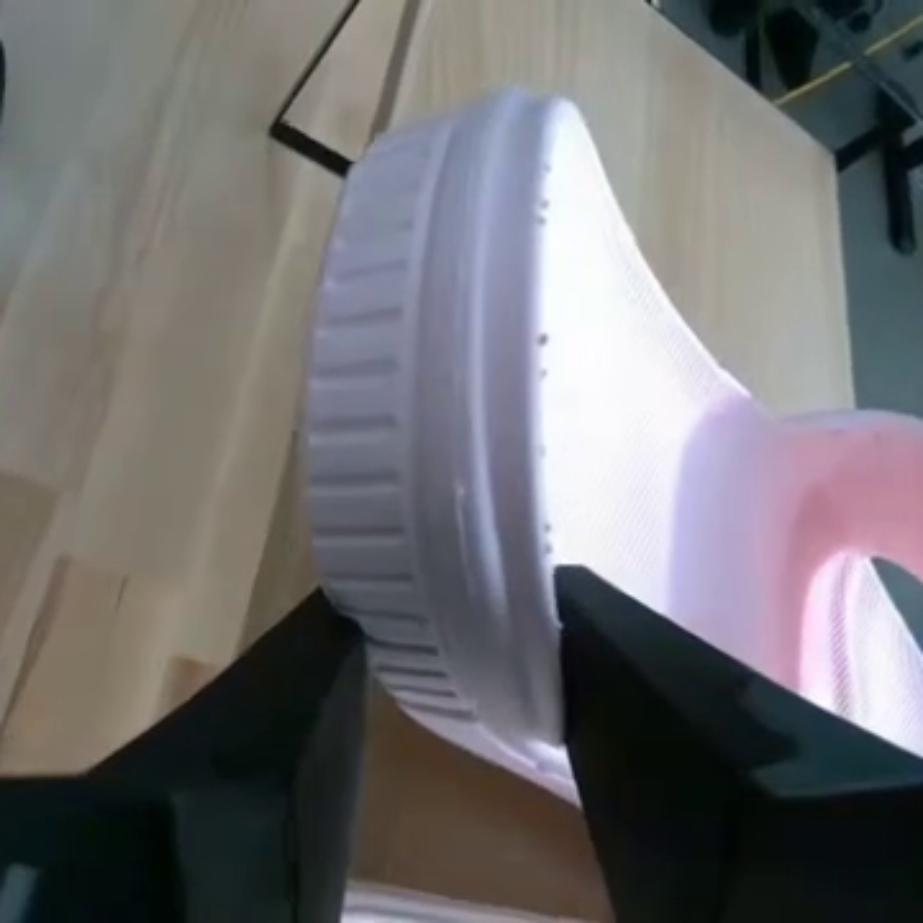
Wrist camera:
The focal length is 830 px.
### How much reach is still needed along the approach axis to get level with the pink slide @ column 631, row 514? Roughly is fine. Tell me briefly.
I'd say 4 centimetres.

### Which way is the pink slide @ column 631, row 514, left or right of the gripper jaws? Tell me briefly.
Right!

